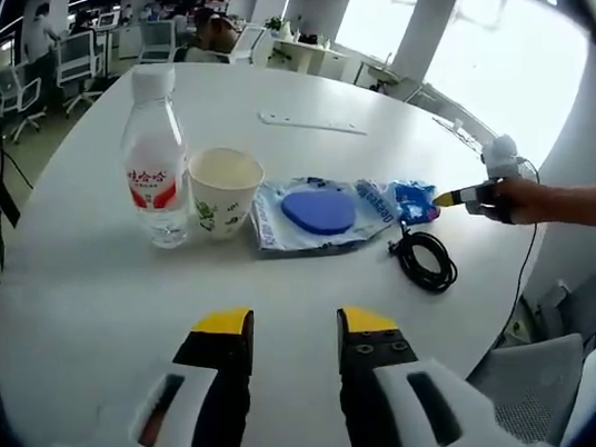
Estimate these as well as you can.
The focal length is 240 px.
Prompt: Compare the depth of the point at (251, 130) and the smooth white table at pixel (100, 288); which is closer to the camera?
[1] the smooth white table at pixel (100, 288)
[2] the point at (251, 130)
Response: [1]

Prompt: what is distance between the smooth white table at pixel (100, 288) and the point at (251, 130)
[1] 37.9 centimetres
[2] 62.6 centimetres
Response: [1]

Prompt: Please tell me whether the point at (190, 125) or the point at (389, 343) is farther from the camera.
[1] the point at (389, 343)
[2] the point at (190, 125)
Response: [2]

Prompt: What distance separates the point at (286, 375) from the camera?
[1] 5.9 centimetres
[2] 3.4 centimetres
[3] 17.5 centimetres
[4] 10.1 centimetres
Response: [3]

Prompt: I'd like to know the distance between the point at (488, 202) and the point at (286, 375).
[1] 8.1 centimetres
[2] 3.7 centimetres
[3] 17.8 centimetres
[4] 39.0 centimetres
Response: [4]

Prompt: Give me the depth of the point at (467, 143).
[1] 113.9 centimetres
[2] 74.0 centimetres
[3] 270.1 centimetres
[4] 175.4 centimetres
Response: [1]

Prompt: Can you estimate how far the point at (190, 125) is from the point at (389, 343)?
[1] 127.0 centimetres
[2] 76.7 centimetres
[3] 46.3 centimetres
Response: [3]

